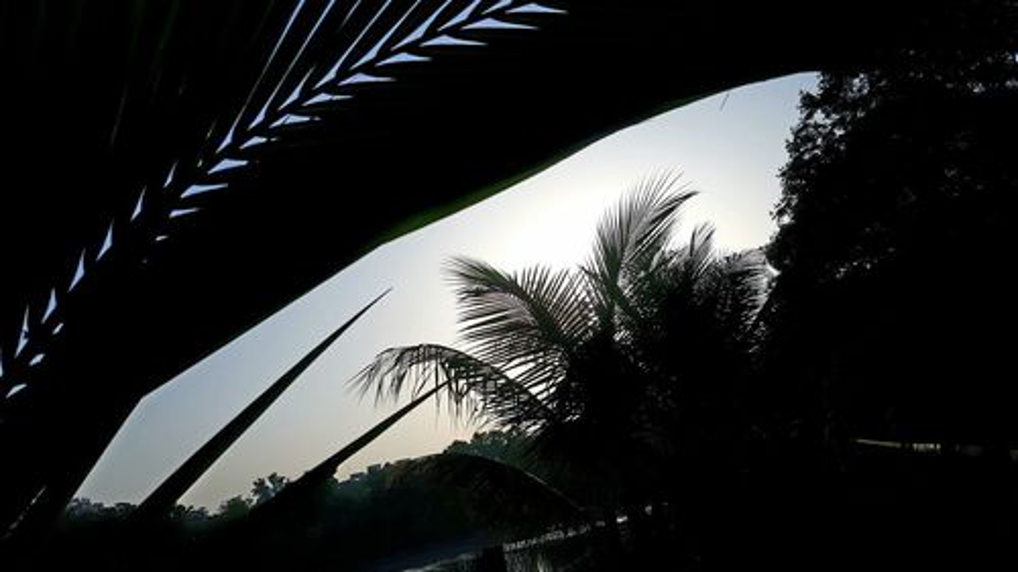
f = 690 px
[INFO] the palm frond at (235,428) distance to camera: 1.545 m
